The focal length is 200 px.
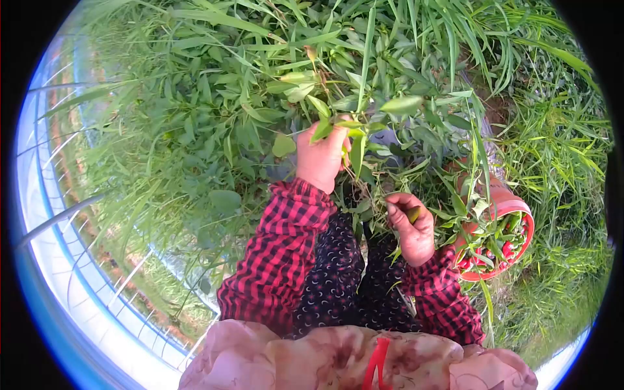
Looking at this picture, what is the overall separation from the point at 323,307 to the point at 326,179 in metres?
0.280

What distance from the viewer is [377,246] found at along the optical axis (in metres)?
0.561

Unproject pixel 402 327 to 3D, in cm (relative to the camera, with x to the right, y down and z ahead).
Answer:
(19.8, 29.5, 35.1)

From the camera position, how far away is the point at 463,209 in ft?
1.007

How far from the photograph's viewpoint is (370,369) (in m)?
0.118

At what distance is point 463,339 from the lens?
0.616 feet

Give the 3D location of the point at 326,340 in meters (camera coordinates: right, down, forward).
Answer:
(0.012, 0.158, 0.179)

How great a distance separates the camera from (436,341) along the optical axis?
16.8cm

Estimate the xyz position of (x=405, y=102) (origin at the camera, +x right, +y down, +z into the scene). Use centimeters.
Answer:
(10.5, -10.9, 19.7)

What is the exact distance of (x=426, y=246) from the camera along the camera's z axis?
0.846 ft

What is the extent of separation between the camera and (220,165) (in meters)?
0.408

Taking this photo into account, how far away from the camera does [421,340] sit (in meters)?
0.179

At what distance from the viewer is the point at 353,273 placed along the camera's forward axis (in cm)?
45.3

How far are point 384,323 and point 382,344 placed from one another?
0.992ft
